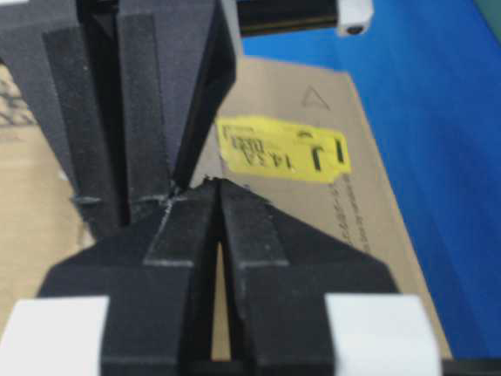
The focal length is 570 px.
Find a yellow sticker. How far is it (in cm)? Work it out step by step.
Position in the image: (283, 150)
Edge pixels: (218, 141), (350, 157)
Apparent size = √((350 − 218)² + (157 − 141)²) = 133 px
Real size ≈ 5.9 cm
Distance from the camera = focal length × real size ÷ apparent size = 570 × 5.9 ÷ 133 = 25.3 cm
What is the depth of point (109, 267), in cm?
9.6
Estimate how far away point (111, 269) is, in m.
0.095
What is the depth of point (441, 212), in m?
0.379
